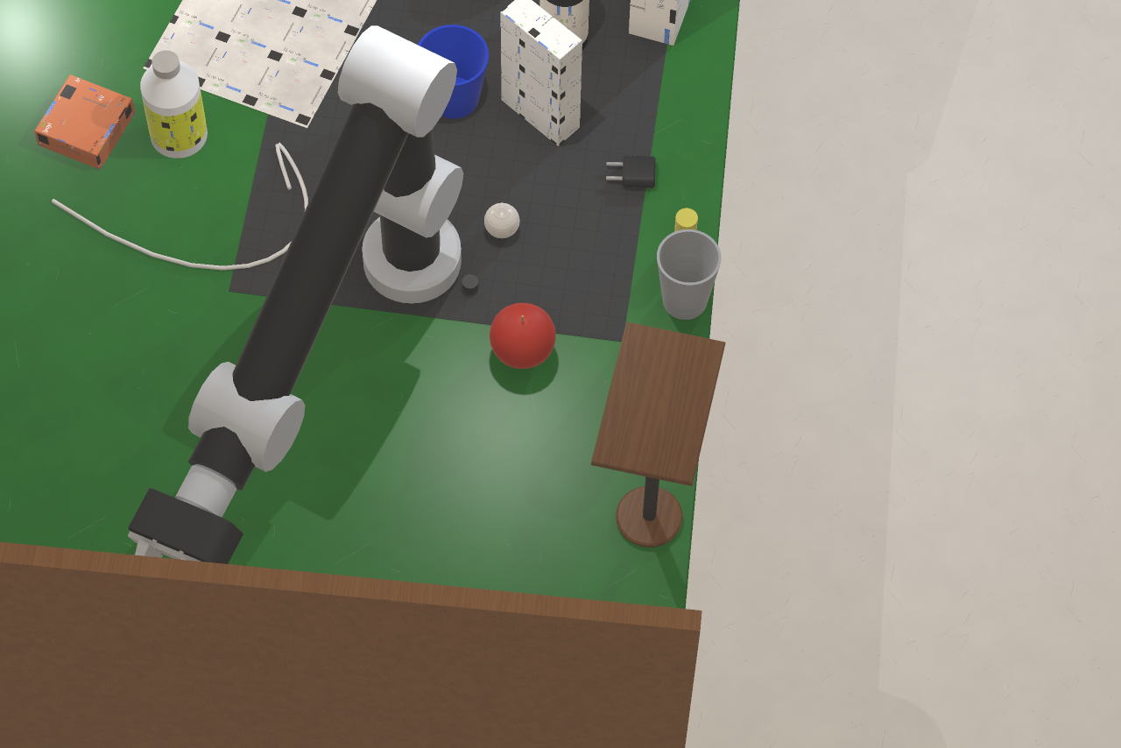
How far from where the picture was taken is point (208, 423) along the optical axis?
3113 mm

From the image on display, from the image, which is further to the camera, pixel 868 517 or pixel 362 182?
pixel 868 517

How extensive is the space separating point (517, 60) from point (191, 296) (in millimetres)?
450

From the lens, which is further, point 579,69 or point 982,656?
point 982,656

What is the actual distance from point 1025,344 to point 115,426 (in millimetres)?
1442

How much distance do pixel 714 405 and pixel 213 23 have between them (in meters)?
0.967

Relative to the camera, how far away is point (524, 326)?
10.715ft

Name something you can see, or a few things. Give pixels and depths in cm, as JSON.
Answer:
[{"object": "cap", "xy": [469, 284], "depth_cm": 335.2}, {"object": "bottle", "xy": [173, 106], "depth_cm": 335.1}]

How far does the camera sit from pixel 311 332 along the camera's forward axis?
10.161ft

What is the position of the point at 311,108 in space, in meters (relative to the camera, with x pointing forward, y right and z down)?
(3.475, -0.287, -0.307)

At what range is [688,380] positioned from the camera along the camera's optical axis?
3007 millimetres

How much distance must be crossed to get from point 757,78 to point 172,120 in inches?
48.91

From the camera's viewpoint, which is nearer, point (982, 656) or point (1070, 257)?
point (982, 656)

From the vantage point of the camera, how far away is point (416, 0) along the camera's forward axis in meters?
3.548

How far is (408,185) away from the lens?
3171mm

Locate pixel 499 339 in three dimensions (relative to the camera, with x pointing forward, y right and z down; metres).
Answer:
(3.272, -0.066, -0.038)

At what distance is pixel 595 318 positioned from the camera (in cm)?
334.8

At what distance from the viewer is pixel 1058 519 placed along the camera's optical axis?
159.20 inches
